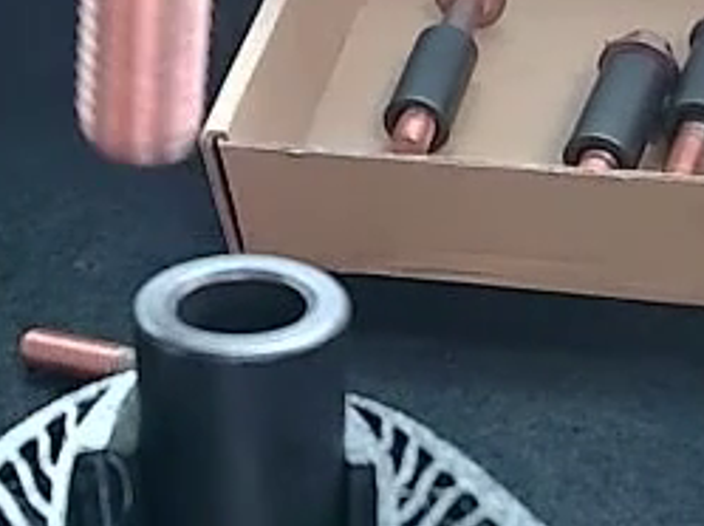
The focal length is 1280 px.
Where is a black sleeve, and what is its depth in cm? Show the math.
Location: (241, 473)
Endpoints: (135, 469), (350, 472)
Size in pixels = √((350 - 135)² + (472 - 469)²) = 215 px
Physical size ≈ 2.0 cm
Distance from the camera = focal length · physical size / size in pixels = 1280 · 2.0 / 215 = 11.9 cm
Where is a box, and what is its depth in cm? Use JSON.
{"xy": [561, 219], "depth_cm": 27.6}
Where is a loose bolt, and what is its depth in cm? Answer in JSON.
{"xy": [74, 352], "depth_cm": 30.0}
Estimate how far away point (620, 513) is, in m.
0.258
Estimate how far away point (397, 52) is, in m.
0.375
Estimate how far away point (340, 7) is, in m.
0.377
